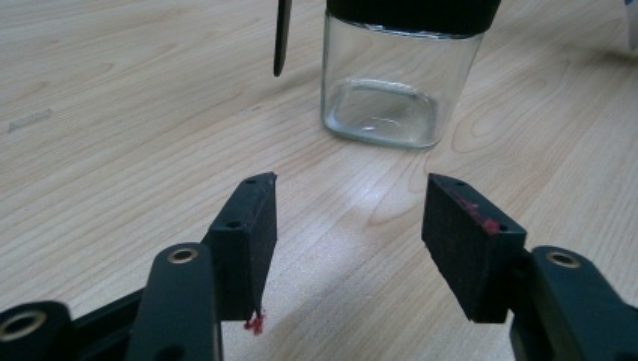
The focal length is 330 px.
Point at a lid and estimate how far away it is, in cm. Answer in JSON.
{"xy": [446, 17], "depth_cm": 12.9}
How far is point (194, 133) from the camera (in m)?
0.189
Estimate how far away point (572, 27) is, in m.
0.319
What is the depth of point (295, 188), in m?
0.163
